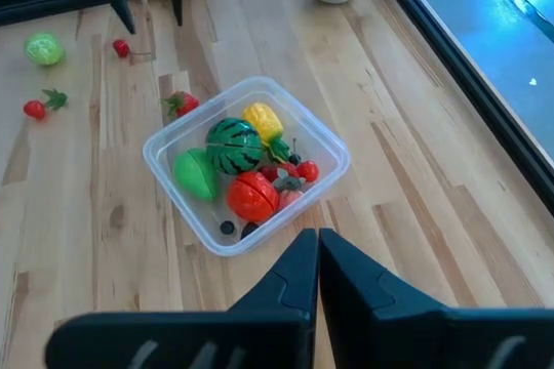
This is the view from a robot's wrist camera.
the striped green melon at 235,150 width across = 5.9cm.
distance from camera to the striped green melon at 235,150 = 36.2cm.
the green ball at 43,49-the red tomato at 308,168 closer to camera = The red tomato.
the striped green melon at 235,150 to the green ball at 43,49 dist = 36.7cm.
